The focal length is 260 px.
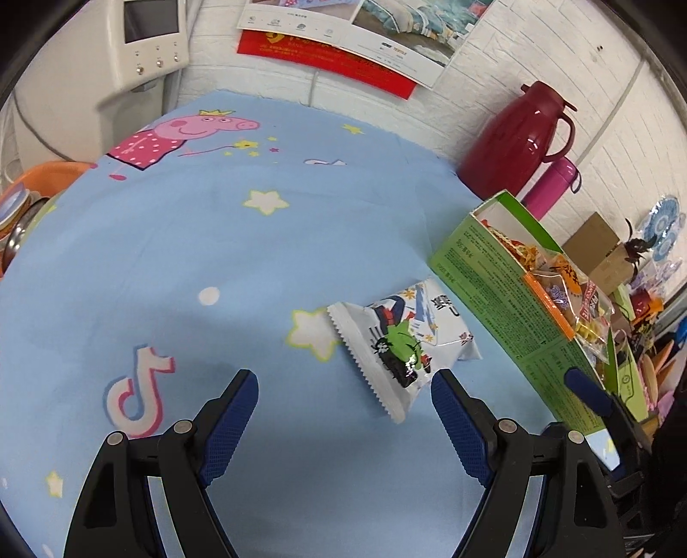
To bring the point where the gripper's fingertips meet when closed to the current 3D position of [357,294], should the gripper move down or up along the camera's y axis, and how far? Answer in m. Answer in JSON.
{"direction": "up", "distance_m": 0.040}

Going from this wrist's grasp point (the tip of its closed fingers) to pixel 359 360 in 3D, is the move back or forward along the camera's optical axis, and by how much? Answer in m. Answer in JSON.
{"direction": "forward", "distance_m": 0.019}

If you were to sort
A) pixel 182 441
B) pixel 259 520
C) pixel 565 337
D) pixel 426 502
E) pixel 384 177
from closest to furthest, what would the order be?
pixel 182 441 < pixel 259 520 < pixel 426 502 < pixel 565 337 < pixel 384 177

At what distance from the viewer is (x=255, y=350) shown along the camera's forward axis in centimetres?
14.1

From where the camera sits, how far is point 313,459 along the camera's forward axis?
0.390 ft

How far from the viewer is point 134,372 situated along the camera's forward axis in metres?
0.11

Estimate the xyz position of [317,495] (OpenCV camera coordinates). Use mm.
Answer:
(-14, 99, 108)

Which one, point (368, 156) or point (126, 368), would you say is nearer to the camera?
point (126, 368)

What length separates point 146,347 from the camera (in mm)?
116

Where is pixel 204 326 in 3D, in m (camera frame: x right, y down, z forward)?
(-0.081, 0.014, 0.136)

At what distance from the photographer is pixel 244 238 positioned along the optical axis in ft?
0.60

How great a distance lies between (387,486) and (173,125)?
1.509 feet

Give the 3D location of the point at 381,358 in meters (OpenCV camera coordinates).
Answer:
(0.021, 0.032, 0.148)

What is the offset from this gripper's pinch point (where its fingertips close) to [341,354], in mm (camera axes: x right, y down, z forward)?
(-2, -3, 28)

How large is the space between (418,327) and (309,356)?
6.6 cm

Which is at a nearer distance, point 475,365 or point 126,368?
point 126,368

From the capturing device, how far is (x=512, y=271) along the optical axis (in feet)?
0.59

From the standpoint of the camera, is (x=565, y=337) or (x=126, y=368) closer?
(x=126, y=368)

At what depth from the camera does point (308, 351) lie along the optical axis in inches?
6.00

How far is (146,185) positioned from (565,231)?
988 mm

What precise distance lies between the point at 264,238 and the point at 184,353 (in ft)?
0.34

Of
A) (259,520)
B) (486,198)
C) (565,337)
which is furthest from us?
(486,198)

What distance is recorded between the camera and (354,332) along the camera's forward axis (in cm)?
15.5

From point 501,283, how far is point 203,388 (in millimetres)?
225

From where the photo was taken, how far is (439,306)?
166 mm

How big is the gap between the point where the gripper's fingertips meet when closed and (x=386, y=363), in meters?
0.03

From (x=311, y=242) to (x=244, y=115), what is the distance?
11.79 inches
